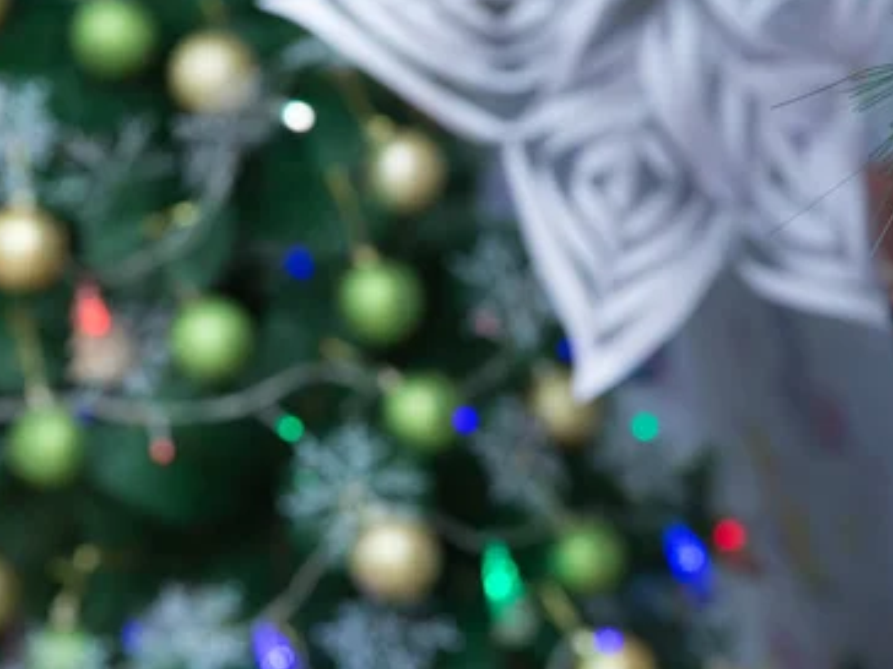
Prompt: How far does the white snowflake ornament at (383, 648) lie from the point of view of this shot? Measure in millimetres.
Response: Close to 1441 mm.

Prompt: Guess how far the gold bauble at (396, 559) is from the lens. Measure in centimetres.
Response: Looks like 138.9 cm.

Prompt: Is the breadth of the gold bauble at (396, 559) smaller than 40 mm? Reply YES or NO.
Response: NO

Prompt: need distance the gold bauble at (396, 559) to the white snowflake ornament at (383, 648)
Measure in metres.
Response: Estimated: 0.083 m.

